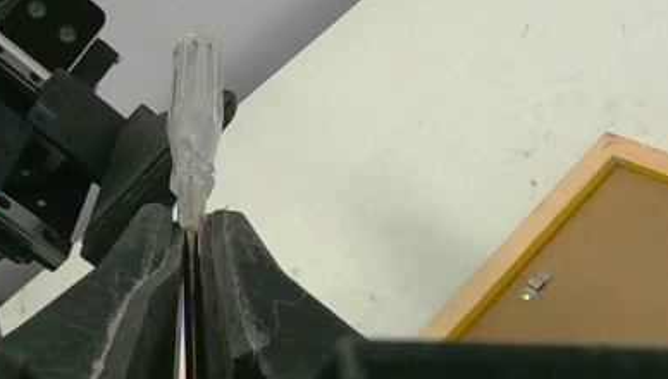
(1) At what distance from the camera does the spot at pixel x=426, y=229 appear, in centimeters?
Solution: 53.3 cm
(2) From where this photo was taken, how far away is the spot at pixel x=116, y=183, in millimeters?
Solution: 252 mm
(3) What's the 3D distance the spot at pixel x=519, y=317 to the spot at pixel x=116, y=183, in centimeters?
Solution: 27.7 cm
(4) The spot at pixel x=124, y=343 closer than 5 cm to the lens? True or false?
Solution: false
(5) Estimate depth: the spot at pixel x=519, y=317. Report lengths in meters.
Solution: 0.452 m
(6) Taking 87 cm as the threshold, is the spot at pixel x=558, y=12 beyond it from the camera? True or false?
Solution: false
